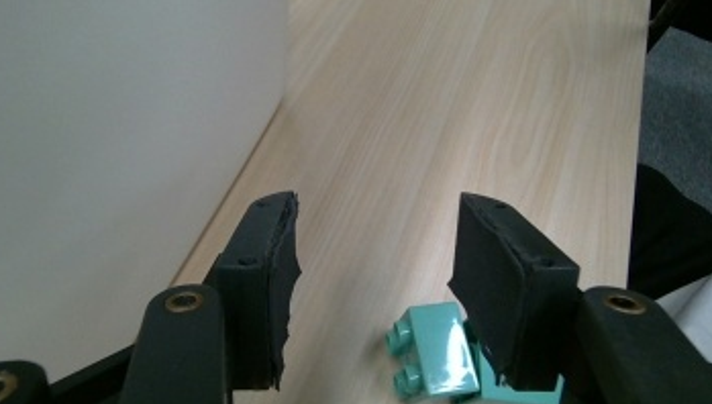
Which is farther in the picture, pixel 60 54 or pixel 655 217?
pixel 655 217

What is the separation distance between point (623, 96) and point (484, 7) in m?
0.109

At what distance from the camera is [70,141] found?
0.293 feet

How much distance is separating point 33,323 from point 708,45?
1800 millimetres

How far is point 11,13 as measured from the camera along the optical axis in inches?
2.58

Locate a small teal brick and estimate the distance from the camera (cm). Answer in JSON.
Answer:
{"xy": [449, 366], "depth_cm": 15.3}

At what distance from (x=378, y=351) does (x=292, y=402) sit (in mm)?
40

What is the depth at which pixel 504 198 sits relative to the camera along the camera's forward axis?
0.232 meters

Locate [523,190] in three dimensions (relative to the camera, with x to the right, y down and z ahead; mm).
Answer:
(88, -6, 236)

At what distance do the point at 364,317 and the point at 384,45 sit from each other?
17.3cm

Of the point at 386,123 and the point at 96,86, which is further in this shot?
the point at 386,123

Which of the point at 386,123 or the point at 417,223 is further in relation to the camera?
the point at 386,123

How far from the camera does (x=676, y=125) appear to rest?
1.193 meters

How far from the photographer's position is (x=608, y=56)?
0.301 metres

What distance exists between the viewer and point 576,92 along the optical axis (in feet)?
0.914

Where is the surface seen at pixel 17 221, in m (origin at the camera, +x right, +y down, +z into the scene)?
(-0.066, 0.004, 0.084)

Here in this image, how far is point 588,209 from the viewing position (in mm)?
235

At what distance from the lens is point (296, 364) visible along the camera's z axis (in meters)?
0.177
